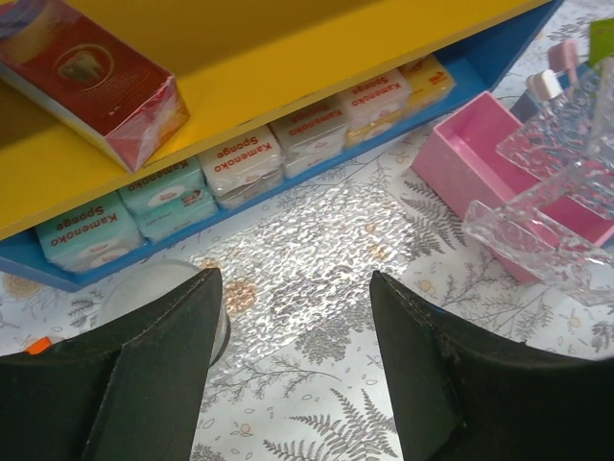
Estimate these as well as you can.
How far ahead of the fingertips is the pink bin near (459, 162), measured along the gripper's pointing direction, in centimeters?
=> ~18.5 centimeters.
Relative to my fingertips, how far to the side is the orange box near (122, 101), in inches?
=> Left: 3.8 inches.
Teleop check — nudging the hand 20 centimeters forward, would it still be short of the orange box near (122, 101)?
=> No.
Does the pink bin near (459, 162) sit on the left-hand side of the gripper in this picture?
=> No.
